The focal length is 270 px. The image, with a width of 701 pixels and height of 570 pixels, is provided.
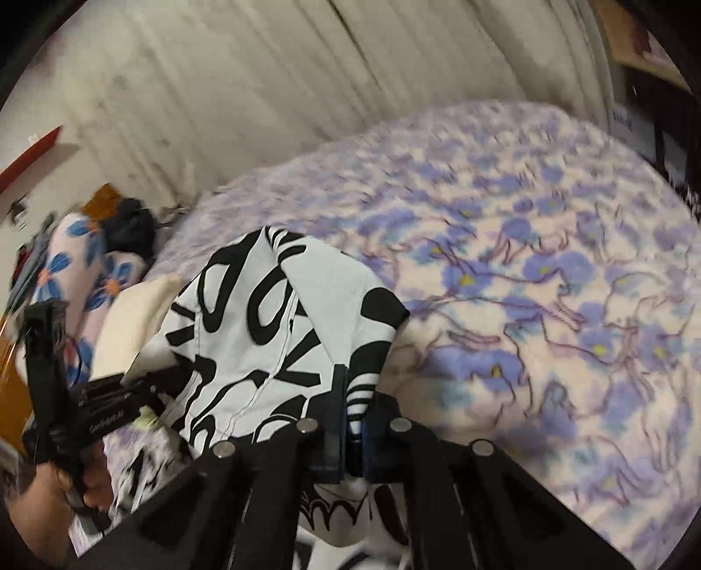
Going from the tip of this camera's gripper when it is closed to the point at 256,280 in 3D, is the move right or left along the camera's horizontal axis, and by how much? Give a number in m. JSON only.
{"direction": "left", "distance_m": 0.067}

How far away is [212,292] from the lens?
0.615 feet

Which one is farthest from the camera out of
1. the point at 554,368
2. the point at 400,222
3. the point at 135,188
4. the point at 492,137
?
the point at 135,188

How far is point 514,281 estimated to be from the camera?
242mm

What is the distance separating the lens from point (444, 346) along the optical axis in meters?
0.235

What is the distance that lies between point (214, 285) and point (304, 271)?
8.4cm

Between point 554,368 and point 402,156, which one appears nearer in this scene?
point 554,368

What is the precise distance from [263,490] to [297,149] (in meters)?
1.148

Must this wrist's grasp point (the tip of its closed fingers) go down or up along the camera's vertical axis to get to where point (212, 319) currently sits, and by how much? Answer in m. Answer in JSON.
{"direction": "up", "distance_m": 0.022}

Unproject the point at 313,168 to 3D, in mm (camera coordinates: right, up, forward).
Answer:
(-107, 380, 697)

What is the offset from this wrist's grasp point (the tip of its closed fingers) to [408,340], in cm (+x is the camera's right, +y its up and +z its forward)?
(5.4, 0.0, 12.5)

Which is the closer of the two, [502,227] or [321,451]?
[321,451]

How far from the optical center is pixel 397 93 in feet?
2.387

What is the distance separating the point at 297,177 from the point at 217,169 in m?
0.646

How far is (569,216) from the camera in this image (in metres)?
0.250

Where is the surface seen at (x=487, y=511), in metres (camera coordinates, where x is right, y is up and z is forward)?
(0.032, -0.050, 0.043)

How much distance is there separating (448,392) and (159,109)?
1425mm

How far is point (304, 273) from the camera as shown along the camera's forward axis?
15.4 centimetres

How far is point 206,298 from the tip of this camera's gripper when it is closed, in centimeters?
13.4

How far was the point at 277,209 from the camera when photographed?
23.13 inches

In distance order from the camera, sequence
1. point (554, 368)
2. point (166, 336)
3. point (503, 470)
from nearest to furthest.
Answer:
1. point (503, 470)
2. point (554, 368)
3. point (166, 336)

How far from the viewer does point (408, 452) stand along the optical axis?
66mm

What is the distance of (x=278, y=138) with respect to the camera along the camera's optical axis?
0.926 metres

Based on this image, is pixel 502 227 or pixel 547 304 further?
pixel 502 227

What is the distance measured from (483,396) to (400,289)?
14.9cm

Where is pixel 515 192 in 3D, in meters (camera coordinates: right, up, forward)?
(0.237, 0.158, 0.313)

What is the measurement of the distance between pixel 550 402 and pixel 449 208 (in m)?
0.280
